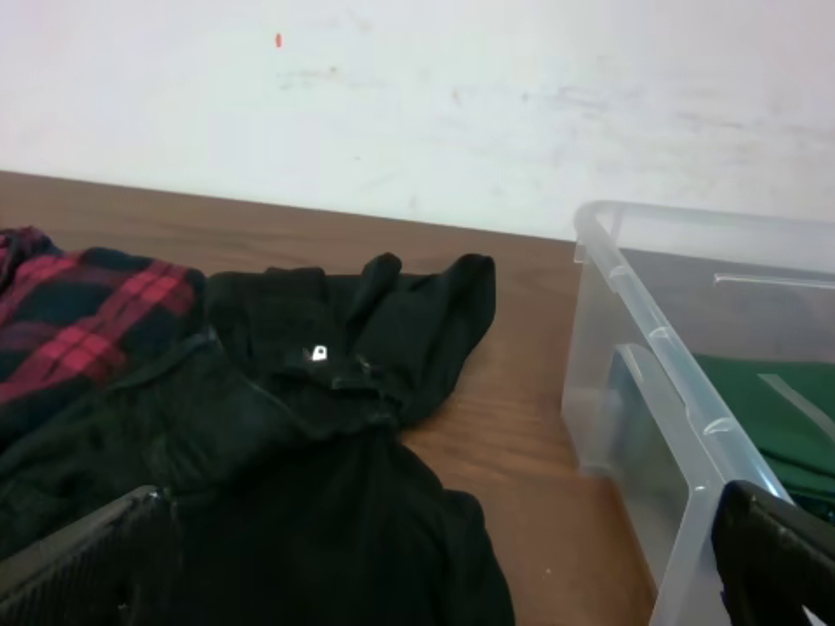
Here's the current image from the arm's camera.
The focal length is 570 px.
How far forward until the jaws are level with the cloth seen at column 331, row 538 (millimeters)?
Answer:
87 millimeters
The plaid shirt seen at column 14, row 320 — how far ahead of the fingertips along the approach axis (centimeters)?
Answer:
21.8 centimeters
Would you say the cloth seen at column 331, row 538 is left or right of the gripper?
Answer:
left
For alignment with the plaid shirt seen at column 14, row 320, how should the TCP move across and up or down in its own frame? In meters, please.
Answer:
left: 0.242 meters, then down: 0.074 meters
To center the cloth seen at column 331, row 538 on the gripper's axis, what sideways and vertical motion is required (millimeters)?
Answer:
left: 39 millimeters, then down: 101 millimeters
